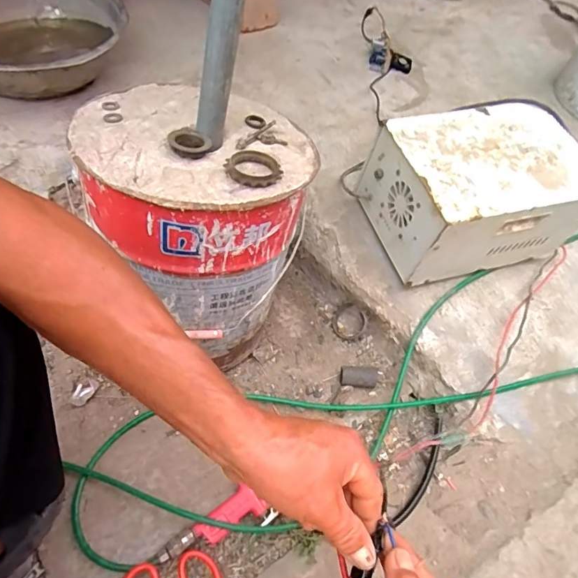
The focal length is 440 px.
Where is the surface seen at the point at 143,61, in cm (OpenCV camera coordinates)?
(-30.8, -47.5, 92.6)

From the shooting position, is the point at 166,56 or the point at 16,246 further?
the point at 166,56

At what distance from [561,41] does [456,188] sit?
0.986m

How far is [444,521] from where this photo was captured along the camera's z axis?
1.949 ft

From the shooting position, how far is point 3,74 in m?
0.692

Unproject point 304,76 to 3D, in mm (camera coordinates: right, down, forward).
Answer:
(31, -471, 1010)

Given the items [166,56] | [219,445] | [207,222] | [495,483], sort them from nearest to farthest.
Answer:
[219,445] < [207,222] < [495,483] < [166,56]

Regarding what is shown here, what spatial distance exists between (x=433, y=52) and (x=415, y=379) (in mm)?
875

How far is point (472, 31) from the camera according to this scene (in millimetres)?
1255

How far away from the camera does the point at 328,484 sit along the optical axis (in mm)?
282

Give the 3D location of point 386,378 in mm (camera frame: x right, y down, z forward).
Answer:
(157, 148, 719)

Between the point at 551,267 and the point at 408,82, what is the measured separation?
1.832 feet

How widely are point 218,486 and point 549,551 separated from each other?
0.432 meters

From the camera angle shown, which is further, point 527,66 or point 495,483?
point 527,66

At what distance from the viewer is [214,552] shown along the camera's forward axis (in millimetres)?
543

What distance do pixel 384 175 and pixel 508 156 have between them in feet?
0.594

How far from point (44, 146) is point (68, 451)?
1.766 ft

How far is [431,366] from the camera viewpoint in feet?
2.277

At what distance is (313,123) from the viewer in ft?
3.101

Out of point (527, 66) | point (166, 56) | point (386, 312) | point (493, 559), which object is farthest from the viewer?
point (527, 66)

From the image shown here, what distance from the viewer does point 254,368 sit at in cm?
70.3

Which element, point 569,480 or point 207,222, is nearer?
point 207,222

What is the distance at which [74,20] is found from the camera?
90.4 centimetres
